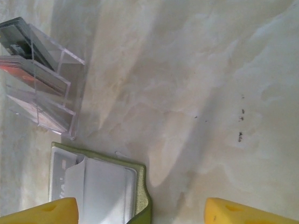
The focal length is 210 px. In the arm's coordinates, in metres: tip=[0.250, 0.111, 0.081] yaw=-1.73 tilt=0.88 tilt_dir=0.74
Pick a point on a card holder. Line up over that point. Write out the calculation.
Card holder: pixel (102, 206)
Spot straight below the gripper: (212, 182)
Error right in the picture: about -0.109 m
Error up in the picture: about -0.037 m
Picture right, in the arm's axes = (cos(yaw), sin(yaw)) = (cos(-1.73), sin(-1.73)) = (-0.159, -0.987)
Picture up, in the arm's axes = (-sin(yaw), cos(yaw)) = (0.987, -0.159)
Move = error right * picture right + error up * picture up = -0.109 * (-0.159, -0.987) + (-0.037) * (0.987, -0.159) = (-0.019, 0.113) m
Target = tip + move = (0.250, 0.111) + (-0.019, 0.113) = (0.231, 0.224) m
Distance to move = sqrt((-0.019)^2 + 0.113^2) = 0.115 m
Lined up before moving (within 0.02 m)? 0.115 >= 0.02, so no
